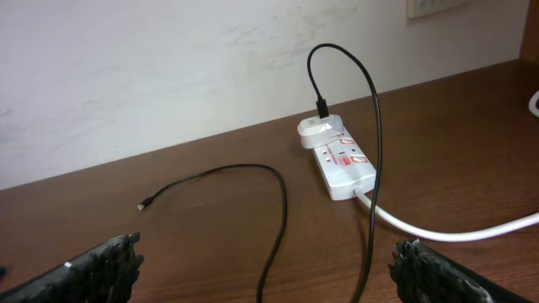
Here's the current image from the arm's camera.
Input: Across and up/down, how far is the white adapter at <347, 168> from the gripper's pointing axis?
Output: It's 10.4 cm to the right and 10.0 cm down.
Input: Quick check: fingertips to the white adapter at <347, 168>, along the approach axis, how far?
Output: Roughly 24.8 cm ahead of the tips.
